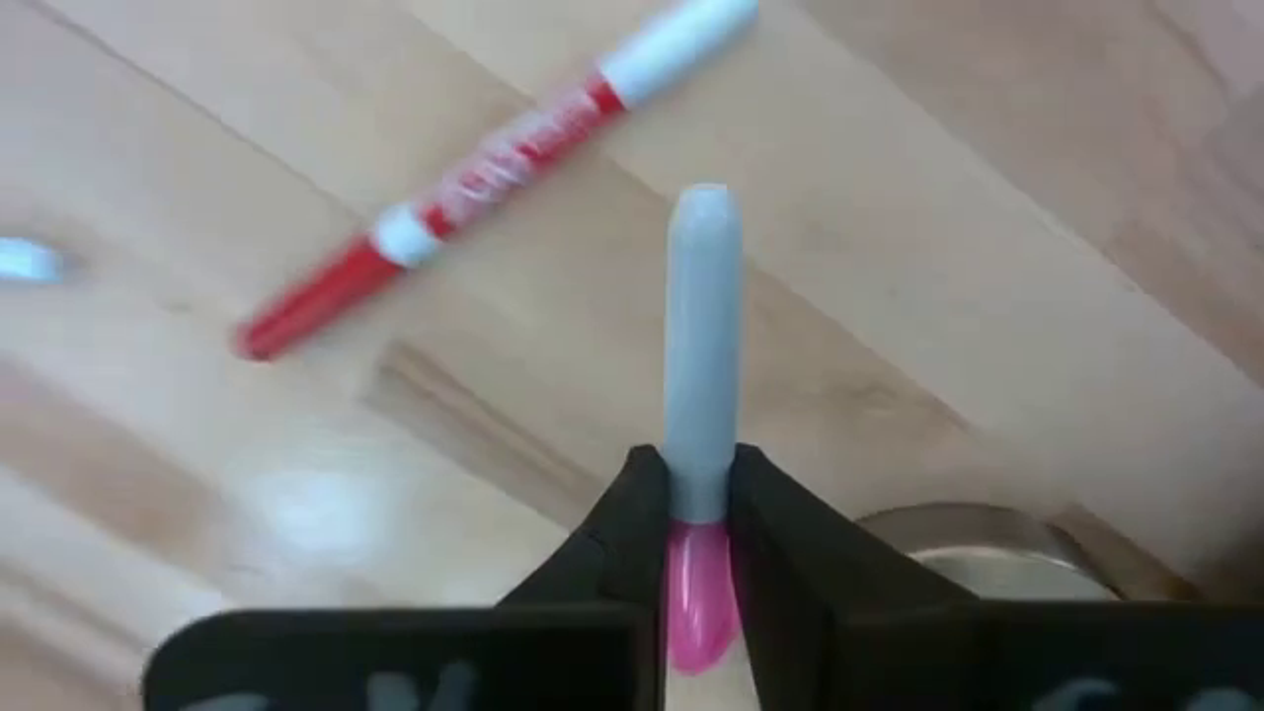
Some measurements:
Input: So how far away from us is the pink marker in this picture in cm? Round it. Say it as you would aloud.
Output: Ten centimetres
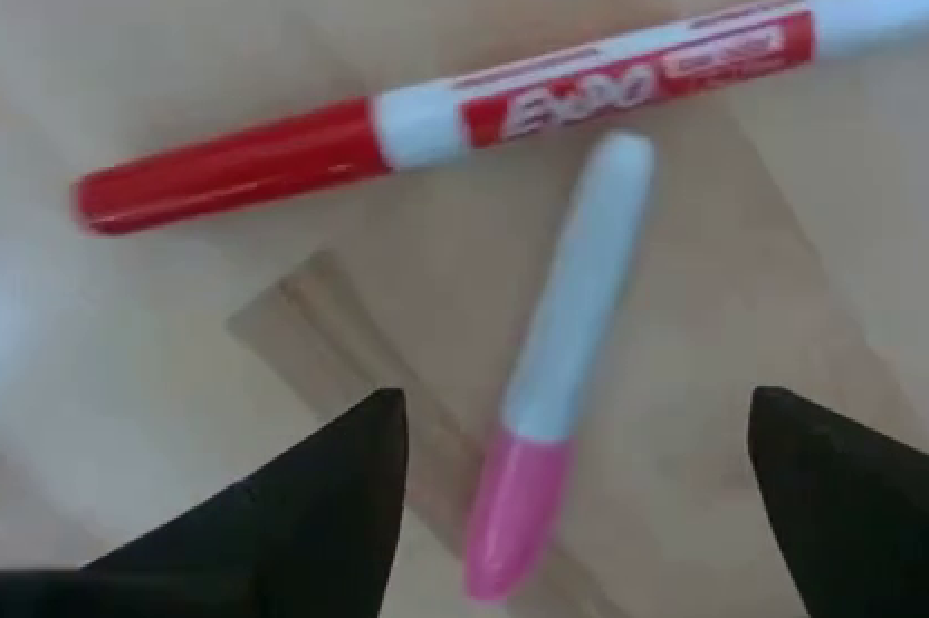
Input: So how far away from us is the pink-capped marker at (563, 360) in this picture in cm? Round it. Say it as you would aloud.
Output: Twelve centimetres
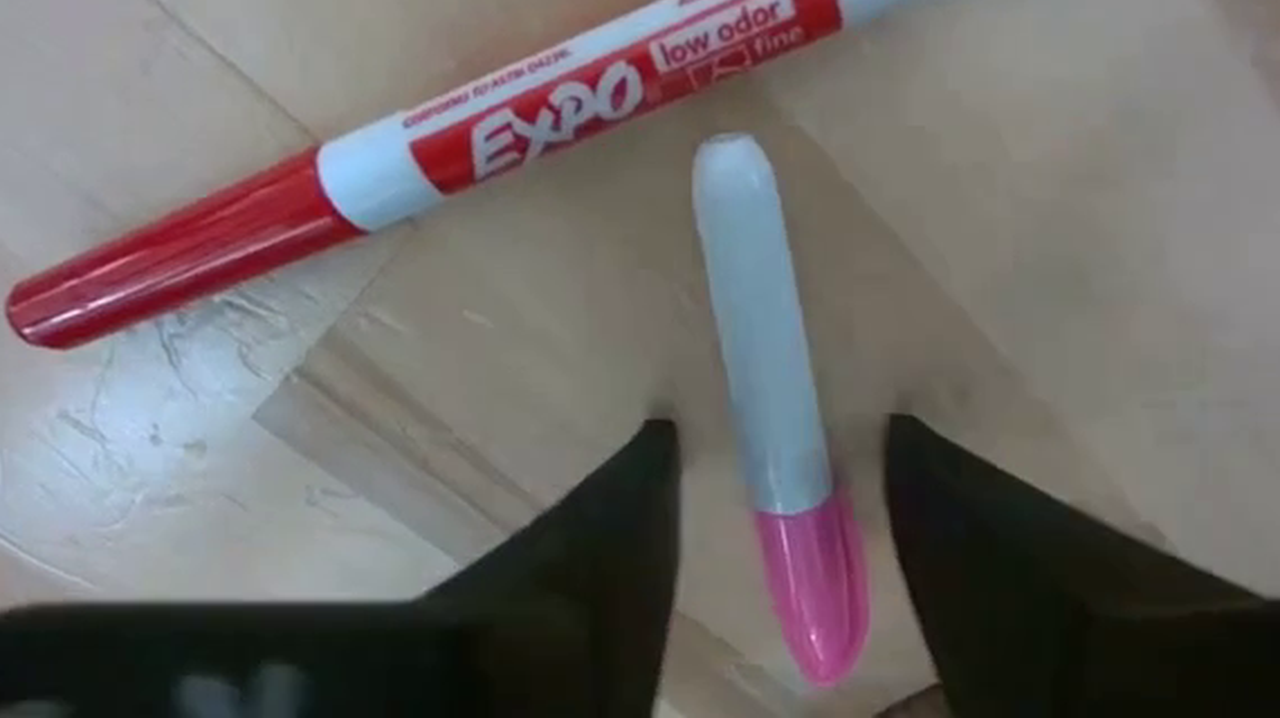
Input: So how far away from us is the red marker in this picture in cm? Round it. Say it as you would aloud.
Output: Eight centimetres
